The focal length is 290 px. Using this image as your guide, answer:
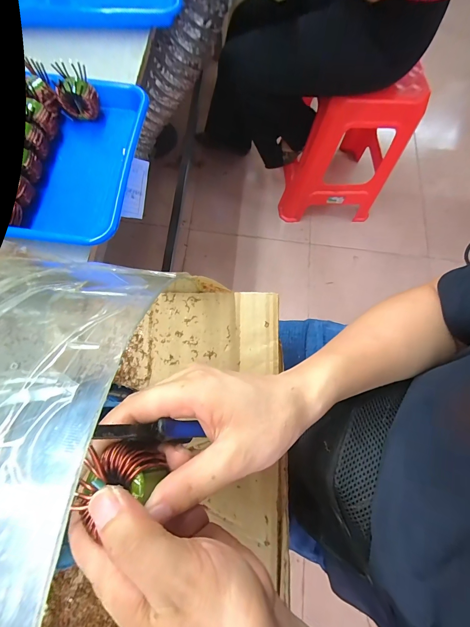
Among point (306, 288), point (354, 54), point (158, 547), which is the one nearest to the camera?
point (158, 547)

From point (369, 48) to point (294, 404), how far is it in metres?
0.949

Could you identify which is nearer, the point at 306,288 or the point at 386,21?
the point at 386,21

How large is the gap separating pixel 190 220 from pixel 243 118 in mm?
415

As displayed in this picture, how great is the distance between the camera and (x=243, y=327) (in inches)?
11.62

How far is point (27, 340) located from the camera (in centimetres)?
10.6

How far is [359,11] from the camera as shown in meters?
0.628

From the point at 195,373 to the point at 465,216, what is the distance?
1.540 metres

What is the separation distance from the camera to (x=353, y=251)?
3.774ft

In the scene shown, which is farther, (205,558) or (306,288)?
(306,288)

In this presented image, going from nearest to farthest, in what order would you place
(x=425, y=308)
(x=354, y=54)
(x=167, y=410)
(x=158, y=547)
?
(x=158, y=547) → (x=167, y=410) → (x=425, y=308) → (x=354, y=54)

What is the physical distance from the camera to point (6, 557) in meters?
0.071

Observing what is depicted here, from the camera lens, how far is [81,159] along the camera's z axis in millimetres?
397

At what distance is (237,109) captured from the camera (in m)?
0.979

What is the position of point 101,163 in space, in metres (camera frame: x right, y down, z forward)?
(-0.185, -0.208, 0.395)

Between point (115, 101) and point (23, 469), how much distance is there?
49.4 cm

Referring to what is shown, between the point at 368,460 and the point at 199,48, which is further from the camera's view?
the point at 199,48

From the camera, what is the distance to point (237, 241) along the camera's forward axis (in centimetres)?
116.2

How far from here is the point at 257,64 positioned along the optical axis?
31.21 inches

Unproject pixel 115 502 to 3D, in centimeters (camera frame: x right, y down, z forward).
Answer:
(-6.1, 9.6, 14.6)

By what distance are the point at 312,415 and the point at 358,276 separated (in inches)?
40.94

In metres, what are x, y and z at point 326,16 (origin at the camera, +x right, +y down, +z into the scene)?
(0.210, -0.682, 0.656)

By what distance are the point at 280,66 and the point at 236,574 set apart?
1.128 meters
